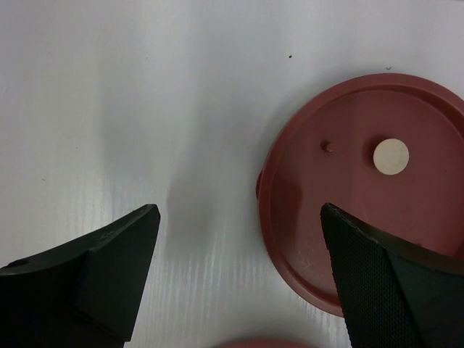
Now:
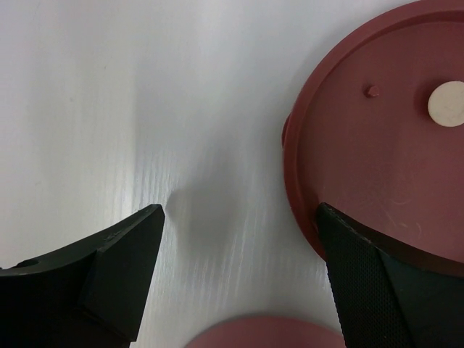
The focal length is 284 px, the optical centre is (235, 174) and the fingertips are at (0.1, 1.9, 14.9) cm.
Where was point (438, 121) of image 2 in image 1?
[381, 170]
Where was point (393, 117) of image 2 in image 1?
[346, 169]
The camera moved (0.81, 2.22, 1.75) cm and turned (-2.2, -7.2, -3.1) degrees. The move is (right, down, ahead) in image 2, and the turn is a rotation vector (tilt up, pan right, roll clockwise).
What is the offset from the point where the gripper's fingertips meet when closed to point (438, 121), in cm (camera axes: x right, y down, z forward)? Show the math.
Same point in image 1: (381, 170)
Lens distortion: small
Corrected for the turn = (381, 170) rotated by (2.2, 7.2, 3.1) degrees = (430, 168)
Disparity in y = 168 - 121 = 47 px
Pixels from centre = 168 - 174 = -6 px
Depth = (focal length · move down - pixels from centre · move ahead) / disparity = (284 · 2.22 - (-6) · 1.75) / 47 = (630.48 - (-10.5)) / 47 = 640.98 / 47 = 13.6 cm
Right of the camera ≈ 9.9 cm
Down from the camera ≈ -2.6 cm
Offset = (right, down, depth) - fingertips = (9.9, -2.6, 13.6) - (0.1, 1.9, 14.9) = (9.8, -4.5, -1.3) cm
Between the fingers? no
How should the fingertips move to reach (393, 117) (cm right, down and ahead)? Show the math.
Same point in image 1: (346, 169)
Lens distortion: small
Corrected for the turn = (346, 169) rotated by (2.2, 7.2, 3.1) degrees = (390, 165)
Disparity in y = 165 - 117 = 48 px
Pixels from centre = 165 - 174 = -9 px
Depth = (focal length · move down - pixels from centre · move ahead) / disparity = (284 · 2.22 - (-9) · 1.75) / 48 = (630.48 - (-15.75)) / 48 = 646.23 / 48 = 13.5 cm
Right of the camera = (x - centre x) · depth / focal length = (393 - 235) · 13.5 / 284 = 7.5 cm
Down from the camera = (y - centre y) · depth / focal length = (117 - 174) · 13.5 / 284 = -2.7 cm
Offset = (right, down, depth) - fingertips = (7.5, -2.7, 13.5) - (0.1, 1.9, 14.9) = (7.4, -4.6, -1.4) cm
Between the fingers? no
